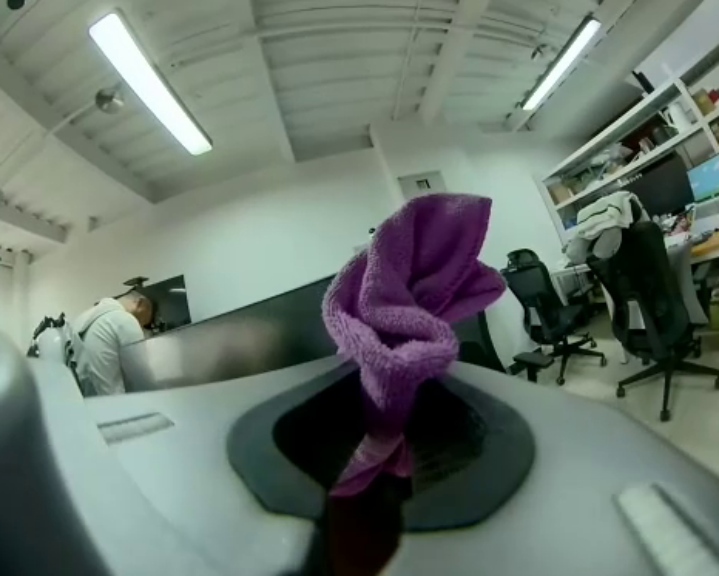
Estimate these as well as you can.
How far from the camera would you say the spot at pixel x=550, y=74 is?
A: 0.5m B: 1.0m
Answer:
B
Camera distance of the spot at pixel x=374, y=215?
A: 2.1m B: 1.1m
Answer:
A
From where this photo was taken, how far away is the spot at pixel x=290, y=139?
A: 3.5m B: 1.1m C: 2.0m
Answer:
C
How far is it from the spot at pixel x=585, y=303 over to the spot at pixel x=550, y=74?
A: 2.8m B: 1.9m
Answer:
B
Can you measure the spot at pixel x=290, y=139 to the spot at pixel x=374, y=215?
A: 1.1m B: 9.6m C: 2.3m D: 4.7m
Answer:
A
